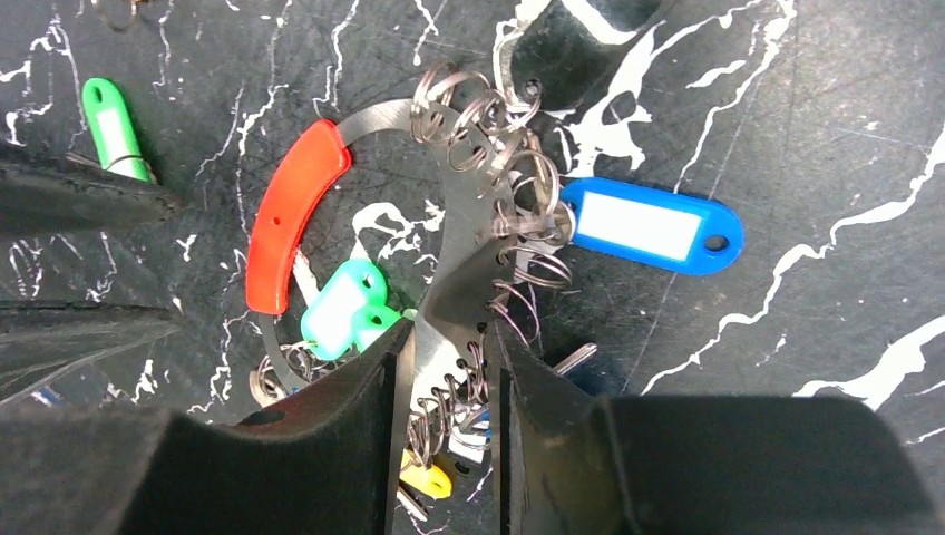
Which side of the single green tag near column 111, row 129 needs a block so the blue tag near column 651, row 226 can't slide sideways into it, left or right, from the camera's view?
Right
Which way would a fan aimed from the single green tag near column 111, row 129 at the blue tag near column 651, row 226 push the air, right or left as seen by the camera?
Right
